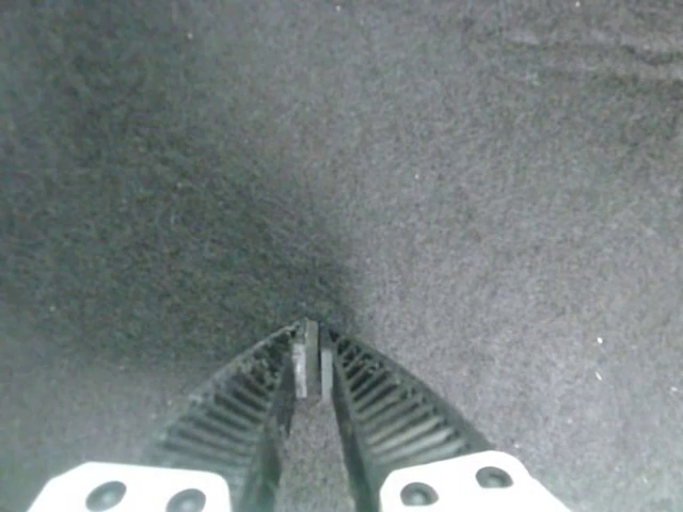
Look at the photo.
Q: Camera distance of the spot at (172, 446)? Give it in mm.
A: 91
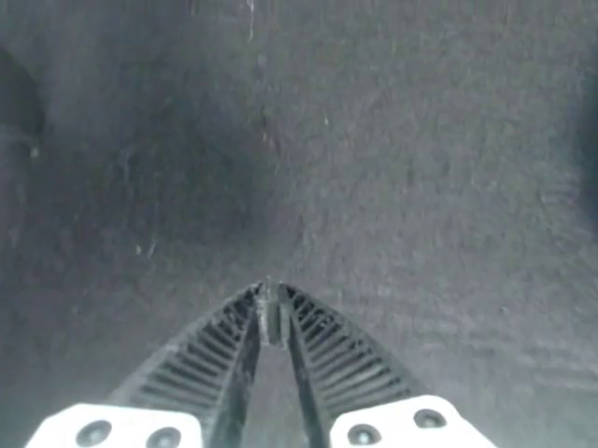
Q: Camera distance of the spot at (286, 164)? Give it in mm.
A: 168
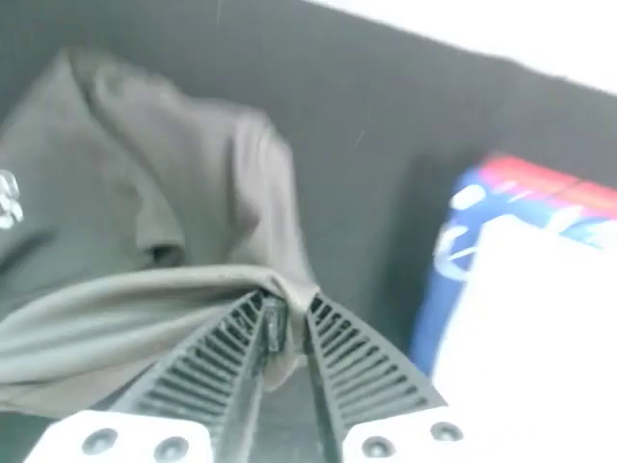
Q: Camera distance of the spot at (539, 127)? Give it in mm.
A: 315
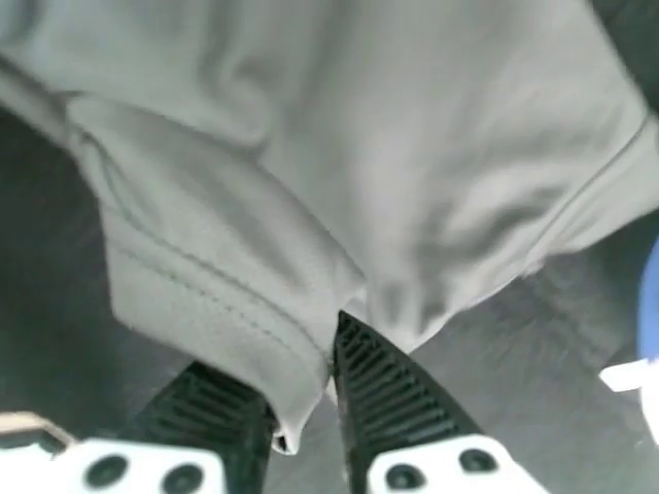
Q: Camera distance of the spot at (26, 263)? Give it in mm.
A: 185
